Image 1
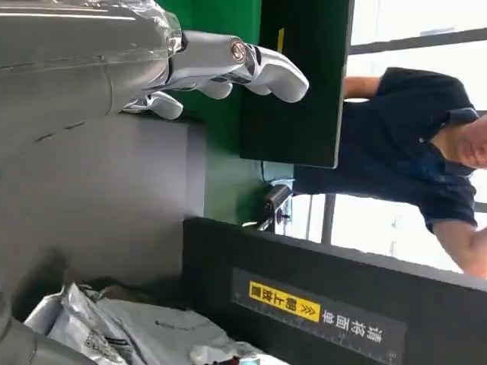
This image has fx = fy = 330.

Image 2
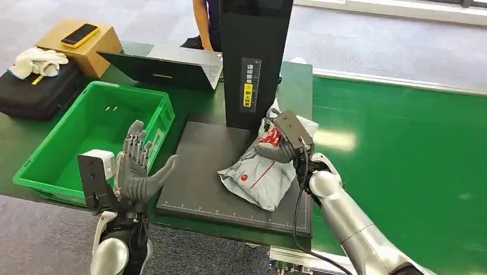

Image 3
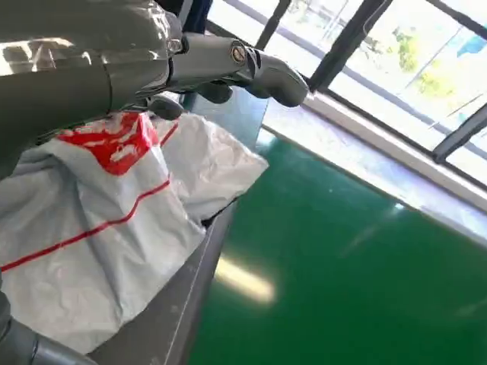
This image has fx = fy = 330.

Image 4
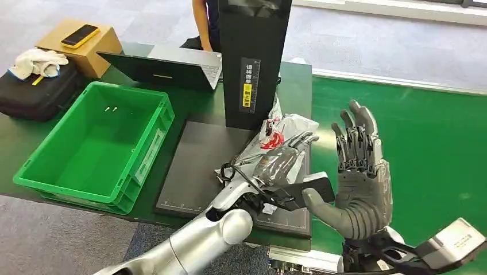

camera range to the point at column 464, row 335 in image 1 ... 10 in.
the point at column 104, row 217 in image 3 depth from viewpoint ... 8 in.
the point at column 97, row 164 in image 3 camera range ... 7 in.
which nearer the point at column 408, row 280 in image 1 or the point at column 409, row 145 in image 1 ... The point at column 408, row 280 in image 1.
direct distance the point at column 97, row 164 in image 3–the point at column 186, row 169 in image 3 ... 4 in.
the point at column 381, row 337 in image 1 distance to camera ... 12 in.
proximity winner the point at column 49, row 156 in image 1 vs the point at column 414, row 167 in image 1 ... The point at column 49, row 156 in image 1.
